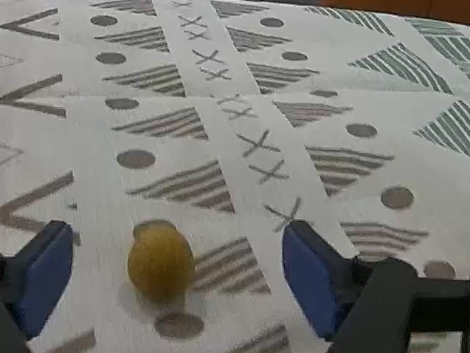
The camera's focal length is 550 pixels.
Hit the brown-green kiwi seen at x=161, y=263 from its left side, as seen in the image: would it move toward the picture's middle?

Yes.

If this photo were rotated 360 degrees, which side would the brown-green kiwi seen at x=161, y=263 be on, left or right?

Left.

